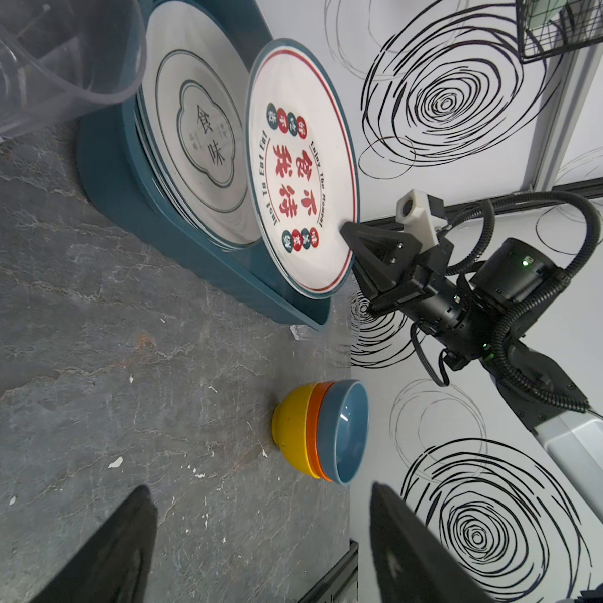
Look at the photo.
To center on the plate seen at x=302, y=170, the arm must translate right.
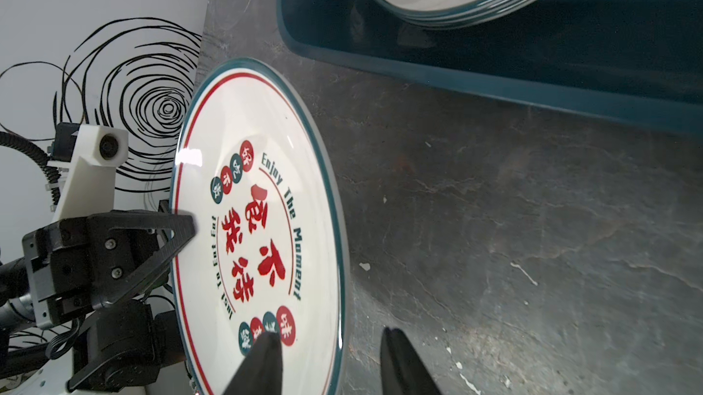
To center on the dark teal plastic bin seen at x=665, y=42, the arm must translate right.
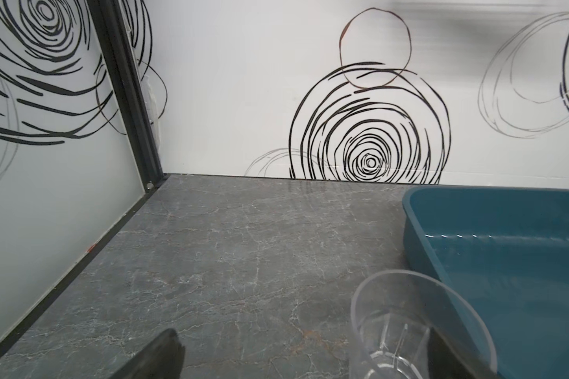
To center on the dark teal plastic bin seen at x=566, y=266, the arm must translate right.
